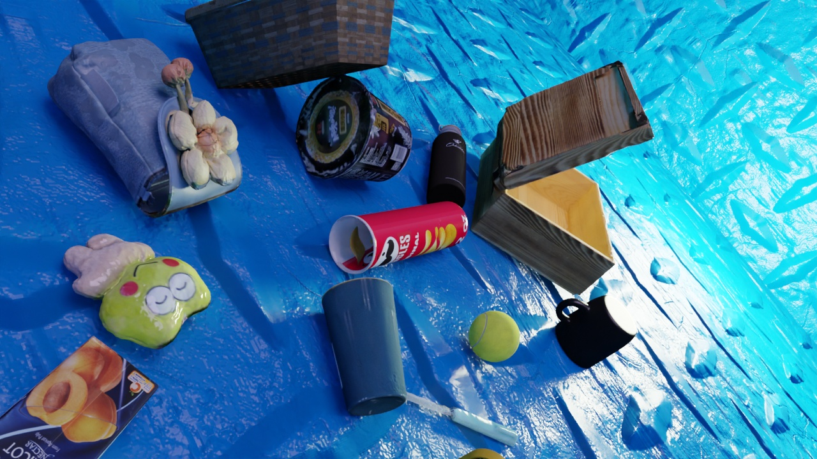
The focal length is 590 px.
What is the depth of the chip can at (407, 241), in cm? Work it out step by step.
Edges: (329, 248), (468, 227)
True size across the view: about 18.4 cm
Size in the image = sqrt((468 - 329)^2 + (248 - 227)^2) = 141 px
Depth = focal length * true size / size in the image = 590 * 18.4 / 141 = 77.0 cm
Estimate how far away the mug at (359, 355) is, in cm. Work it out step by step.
Edges: (354, 278), (382, 412)
True size across the view: about 13.9 cm
Size in the image = sqrt((382 - 354)^2 + (412 - 278)^2) = 137 px
Depth = focal length * true size / size in the image = 590 * 13.9 / 137 = 59.9 cm
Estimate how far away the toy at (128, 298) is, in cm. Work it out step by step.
Edges: (73, 246), (168, 343)
True size across the view: about 11.3 cm
Size in the image = sqrt((168 - 73)^2 + (343 - 246)^2) = 136 px
Depth = focal length * true size / size in the image = 590 * 11.3 / 136 = 49.0 cm
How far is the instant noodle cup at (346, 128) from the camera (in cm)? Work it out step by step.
Edges: (296, 129), (410, 130)
True size across the view: about 15.6 cm
Size in the image = sqrt((410 - 296)^2 + (130 - 129)^2) = 114 px
Depth = focal length * true size / size in the image = 590 * 15.6 / 114 = 80.7 cm
